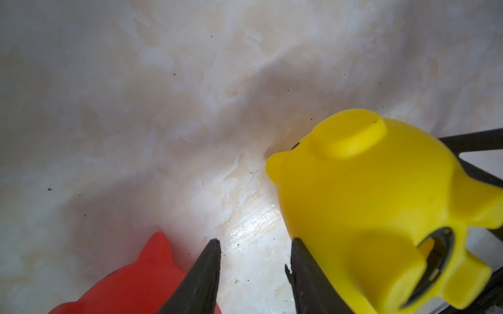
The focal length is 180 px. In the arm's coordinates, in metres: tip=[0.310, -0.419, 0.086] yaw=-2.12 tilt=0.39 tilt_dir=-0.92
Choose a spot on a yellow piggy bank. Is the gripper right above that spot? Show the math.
Yellow piggy bank: at (381, 201)
Where the gripper would land: (241, 199)
Offset right in the image ≈ 0.049 m
Offset up in the image ≈ 0.033 m
Image right, in the arm's axes = (cos(yaw), sin(yaw)) = (cos(-2.12), sin(-2.12)) = (-0.522, -0.853)
Image up, in the arm's axes = (-sin(yaw), cos(yaw)) = (0.853, -0.522)
Move = offset right × image right + offset up × image up = 0.049 × (-0.522, -0.853) + 0.033 × (0.853, -0.522) = (0.003, -0.059) m
New position = tip + move = (0.310, -0.419) + (0.003, -0.059) = (0.313, -0.478) m
Distance to move = √(0.003² + (-0.059)²) = 0.059 m
Lined up (within 0.02 m)? 0.059 ≥ 0.02, so no
